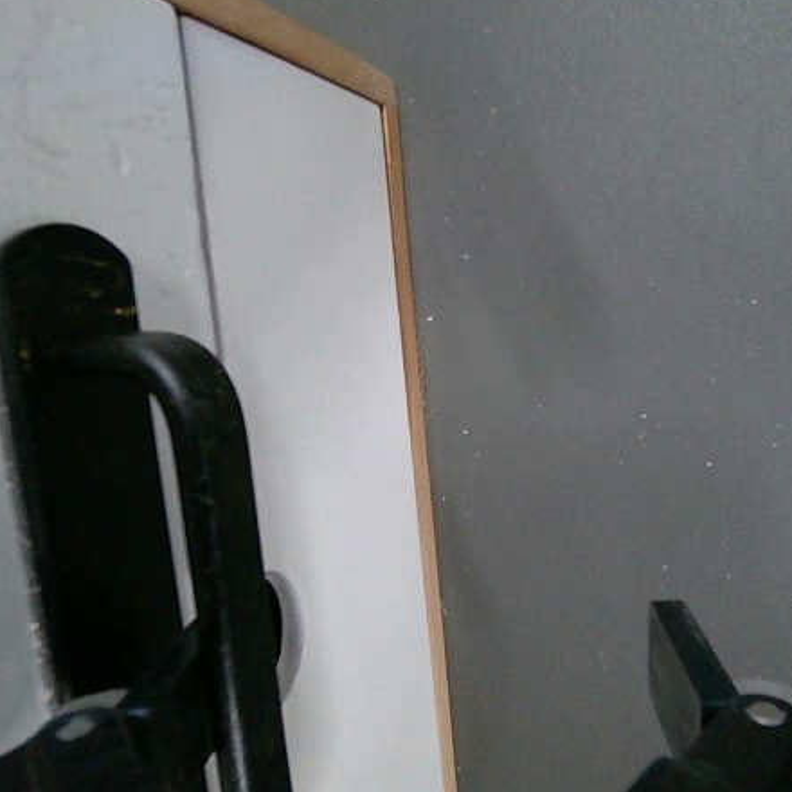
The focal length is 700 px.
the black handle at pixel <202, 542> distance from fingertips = 6.7 centimeters
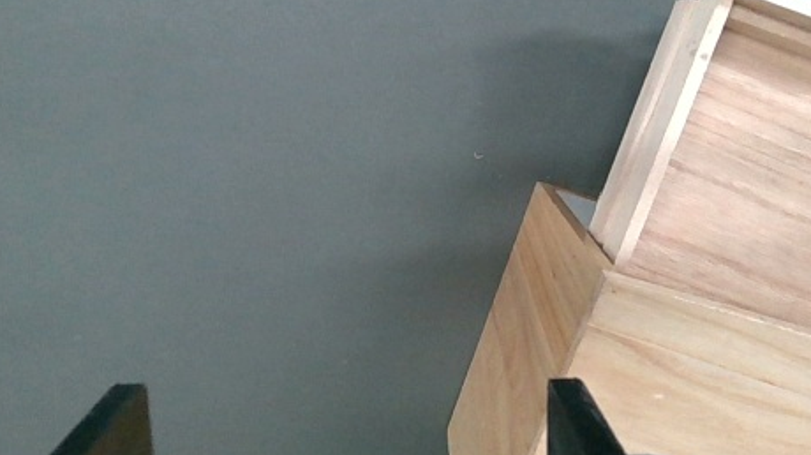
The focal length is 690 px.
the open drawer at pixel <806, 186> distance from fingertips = 43.4 centimeters
